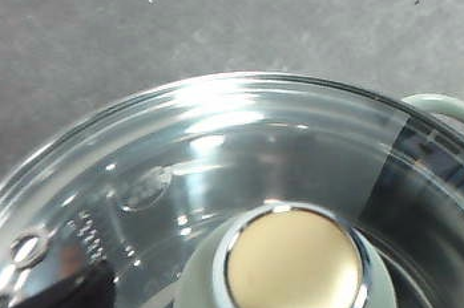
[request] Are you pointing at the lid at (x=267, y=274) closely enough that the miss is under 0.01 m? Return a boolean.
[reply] False
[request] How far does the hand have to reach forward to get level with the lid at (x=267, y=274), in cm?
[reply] 3.6 cm in the pointing direction.
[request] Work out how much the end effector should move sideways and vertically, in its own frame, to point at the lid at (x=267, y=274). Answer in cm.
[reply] The gripper should go 1.4 cm left and 2.1 cm down.
